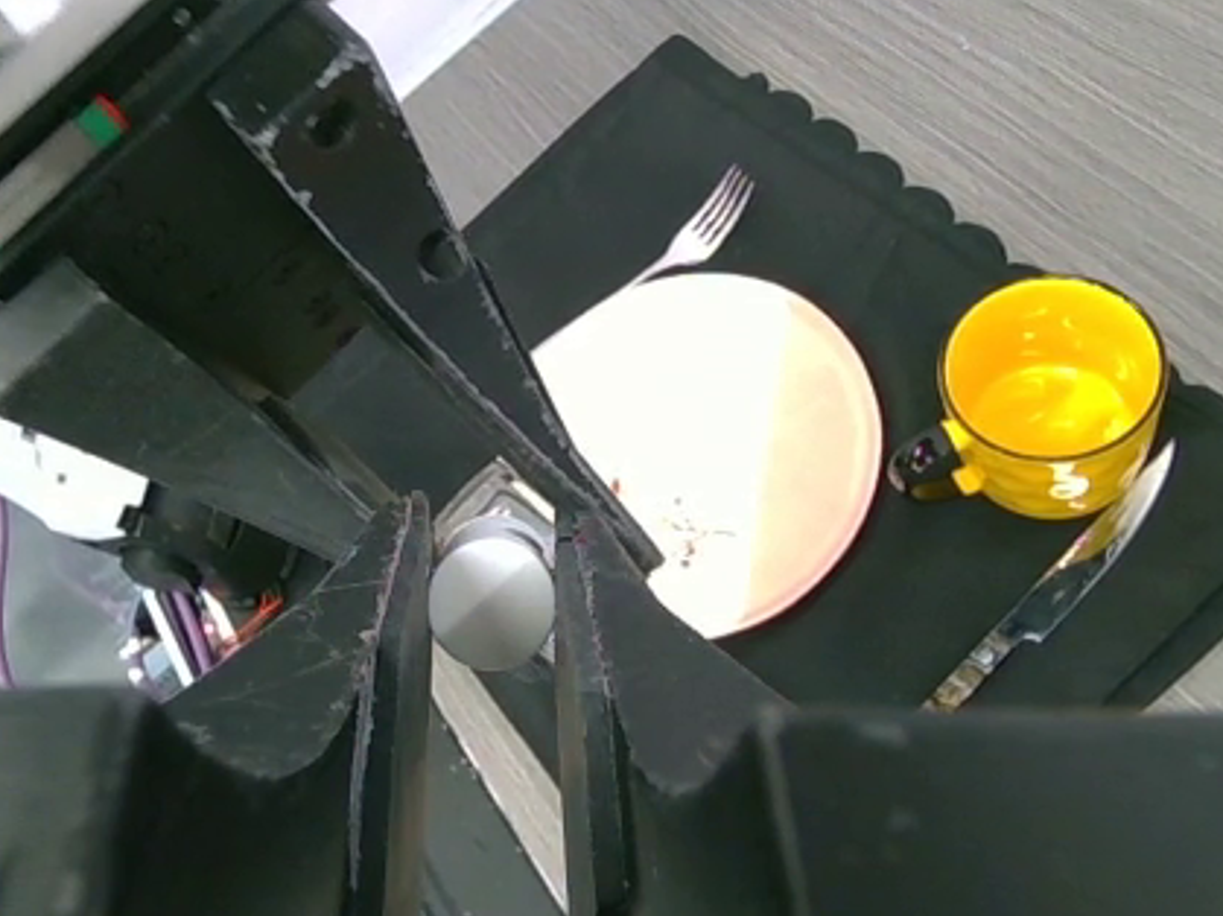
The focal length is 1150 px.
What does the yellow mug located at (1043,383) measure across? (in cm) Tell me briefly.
The yellow mug located at (1043,383) is roughly 9.1 centimetres across.
